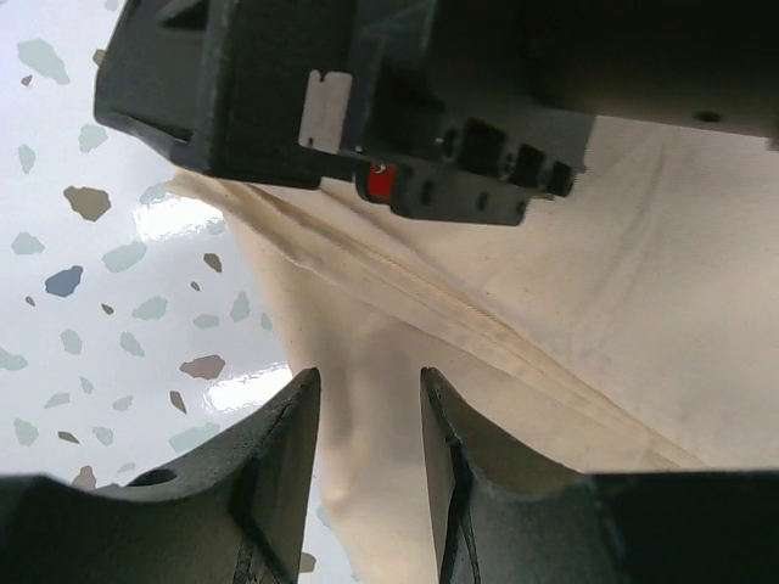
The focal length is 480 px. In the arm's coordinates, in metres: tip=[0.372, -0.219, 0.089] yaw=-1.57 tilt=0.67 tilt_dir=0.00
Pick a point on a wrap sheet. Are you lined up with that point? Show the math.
Wrap sheet: at (606, 327)
Spot straight below the gripper: (374, 343)
Error right in the image: about 0.090 m
Error up in the image: about 0.006 m
Image right, in the arm's axes = (cos(yaw), sin(yaw)) = (cos(-1.57), sin(-1.57)) = (0.001, -1.000)
Image up, in the arm's axes = (-sin(yaw), cos(yaw)) = (1.000, 0.001)
Move = error right * image right + error up * image up = 0.090 * (0.001, -1.000) + 0.006 * (1.000, 0.001) = (0.006, -0.090) m
New position = tip + move = (0.372, -0.219) + (0.006, -0.090) = (0.378, -0.309) m
Distance to move = sqrt(0.006^2 + (-0.090)^2) = 0.090 m
Lined up (within 0.02 m)? 0.090 >= 0.02, so no
